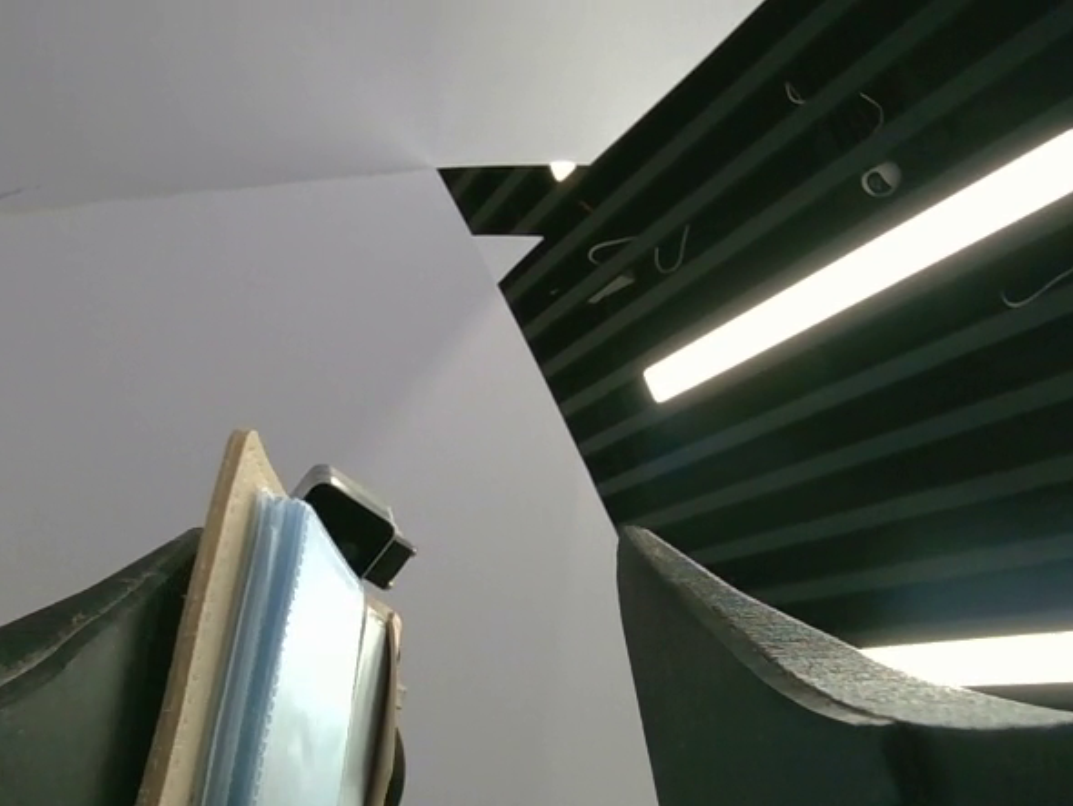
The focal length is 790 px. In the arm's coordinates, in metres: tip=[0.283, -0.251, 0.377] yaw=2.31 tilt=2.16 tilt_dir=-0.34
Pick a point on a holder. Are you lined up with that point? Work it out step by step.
Holder: pixel (204, 690)
Spot straight below the gripper: (270, 604)
Gap right in the image ≈ 0.009 m, after correcting for the viewing angle (in raw pixels, the point is left of the landing spot)
Gap up in the image ≈ 0.004 m
Image right, in the arm's axes = (cos(yaw), sin(yaw)) = (cos(2.31), sin(2.31)) = (-0.674, 0.739)
Image up, in the arm's axes = (-sin(yaw), cos(yaw)) = (-0.739, -0.674)
Move = gap right × image right + gap up × image up = 0.009 × (-0.674, 0.739) + 0.004 × (-0.739, -0.674) = (-0.009, 0.004) m
New position = tip + move = (0.283, -0.251) + (-0.009, 0.004) = (0.274, -0.247) m
Distance to move = √((-0.009)² + 0.004²) = 0.010 m
Lined up (within 0.02 m)? 0.010 < 0.02, so yes
